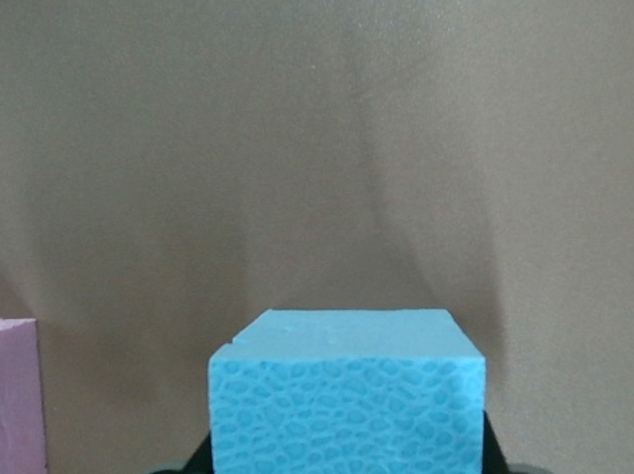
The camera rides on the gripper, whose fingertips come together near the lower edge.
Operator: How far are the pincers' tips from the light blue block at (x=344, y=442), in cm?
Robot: 6 centimeters
